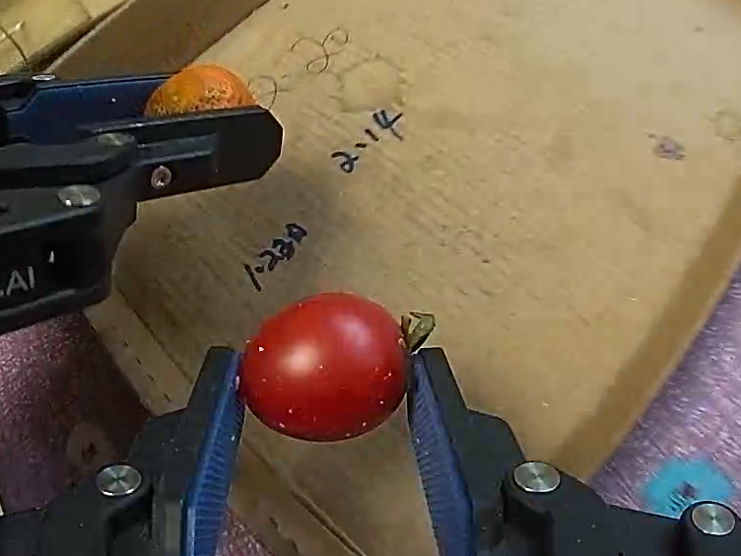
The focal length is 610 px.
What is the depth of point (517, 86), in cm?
19.6
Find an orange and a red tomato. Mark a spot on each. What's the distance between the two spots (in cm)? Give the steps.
Orange: at (204, 88), depth ~ 15.1 cm
Red tomato: at (324, 364), depth ~ 10.5 cm
Offset in the image plane ~ 6.6 cm
Depth offset = 15.1 - 10.5 = 4.6 cm
Straight-line distance = sqrt(offset in the image plane**2 + depth offset**2) = sqrt(6.6**2 + 4.6**2) = 8.0 cm
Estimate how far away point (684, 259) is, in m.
0.155
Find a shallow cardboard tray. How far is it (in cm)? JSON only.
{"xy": [560, 34], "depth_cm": 20.6}
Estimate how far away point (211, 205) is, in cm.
19.8
